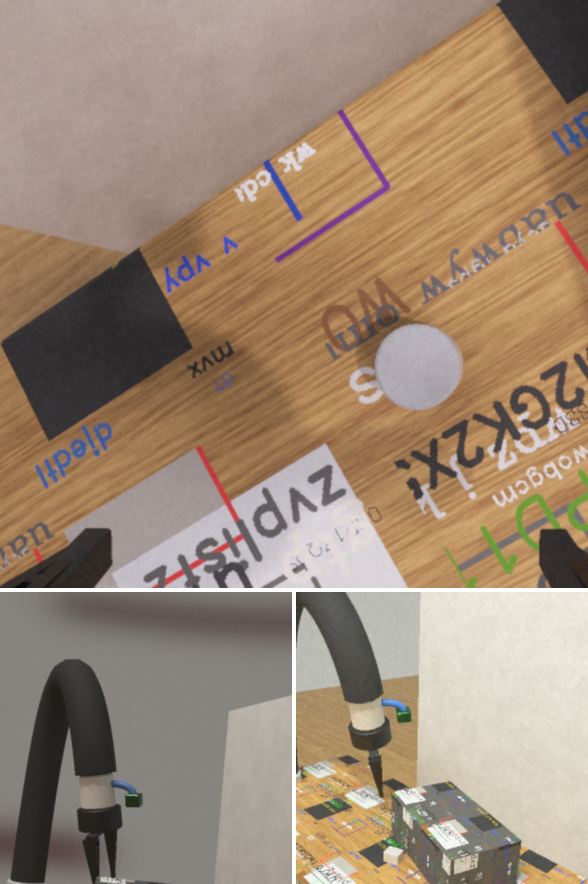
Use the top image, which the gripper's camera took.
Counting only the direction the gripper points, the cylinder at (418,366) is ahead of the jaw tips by 4.0 centimetres.
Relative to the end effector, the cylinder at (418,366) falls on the right.
